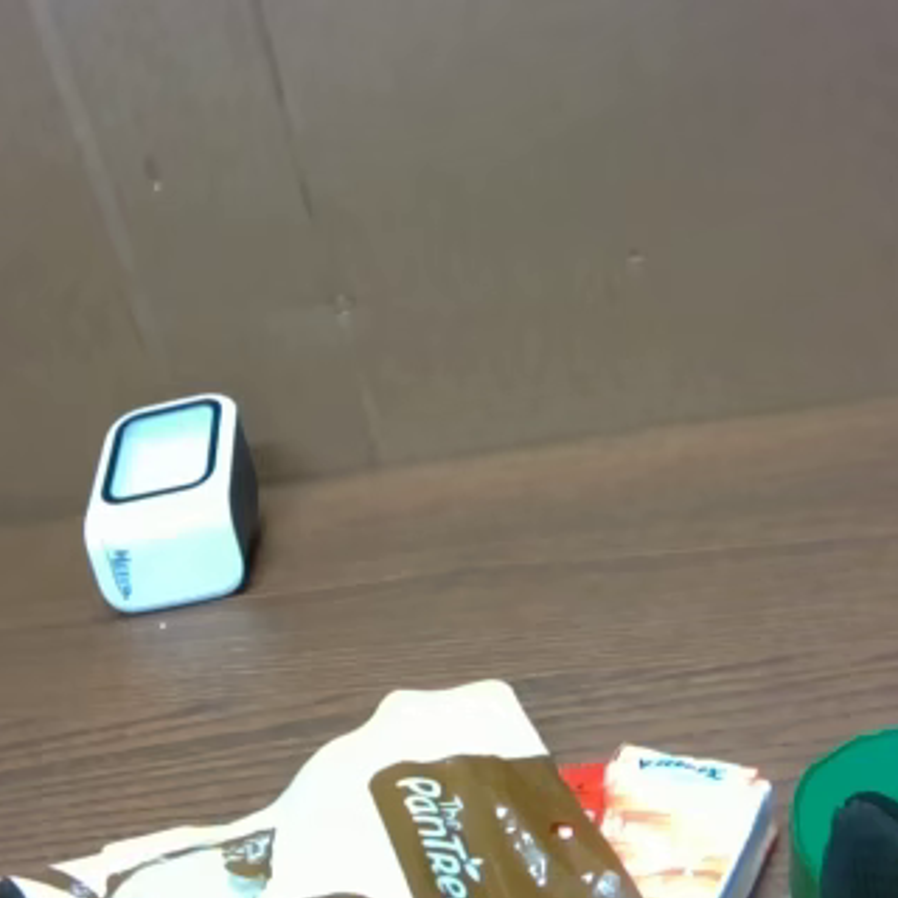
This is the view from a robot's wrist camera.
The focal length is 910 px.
[INFO] TCP delta to the cookie bag at (x=422, y=888): Right: 0.7 cm, down: 12.4 cm, forward: 10.6 cm
[INFO] left/right shift for the white barcode scanner at (x=172, y=500): Left: 12.7 cm
[INFO] the white barcode scanner at (x=172, y=500) forward distance from tips along the gripper's axis: 39.4 cm
